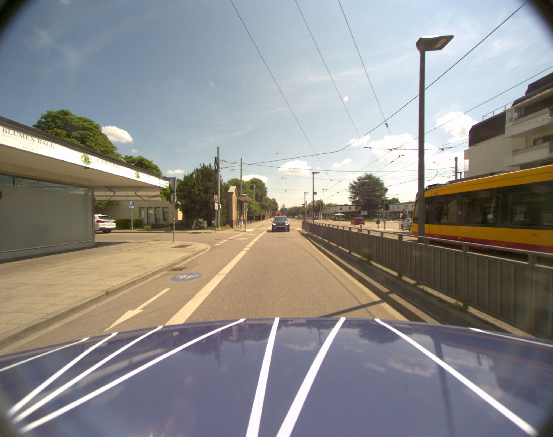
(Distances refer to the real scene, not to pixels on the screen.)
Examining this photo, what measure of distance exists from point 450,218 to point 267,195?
5675 centimetres

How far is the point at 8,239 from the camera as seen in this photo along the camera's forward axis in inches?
240

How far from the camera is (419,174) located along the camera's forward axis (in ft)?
11.7

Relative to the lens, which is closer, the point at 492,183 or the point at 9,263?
the point at 9,263

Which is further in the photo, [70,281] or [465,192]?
[465,192]

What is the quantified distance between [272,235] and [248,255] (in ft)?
25.6

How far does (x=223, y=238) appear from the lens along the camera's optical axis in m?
13.9

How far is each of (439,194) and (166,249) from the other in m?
14.4

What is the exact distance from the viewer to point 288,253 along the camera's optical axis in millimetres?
8393

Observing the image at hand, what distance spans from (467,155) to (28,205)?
38.6m

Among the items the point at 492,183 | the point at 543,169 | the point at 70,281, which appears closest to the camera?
the point at 70,281

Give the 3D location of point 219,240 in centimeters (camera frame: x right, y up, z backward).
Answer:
(-390, -133, -1301)

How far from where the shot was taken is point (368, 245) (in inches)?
214

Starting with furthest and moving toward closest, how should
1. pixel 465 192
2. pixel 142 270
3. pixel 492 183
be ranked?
pixel 465 192
pixel 492 183
pixel 142 270

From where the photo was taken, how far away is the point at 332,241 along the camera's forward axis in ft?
29.4

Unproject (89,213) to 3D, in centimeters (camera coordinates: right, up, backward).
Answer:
(-838, 30, -866)

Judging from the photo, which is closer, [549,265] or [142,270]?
[142,270]

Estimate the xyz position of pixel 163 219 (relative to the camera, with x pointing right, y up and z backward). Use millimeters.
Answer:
(-14570, 167, -24830)

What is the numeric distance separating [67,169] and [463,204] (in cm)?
1582

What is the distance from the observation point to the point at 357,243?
621cm

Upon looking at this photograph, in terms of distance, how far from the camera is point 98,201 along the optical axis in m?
11.1

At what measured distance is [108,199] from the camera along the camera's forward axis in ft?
36.2

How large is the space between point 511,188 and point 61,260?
54.4 feet
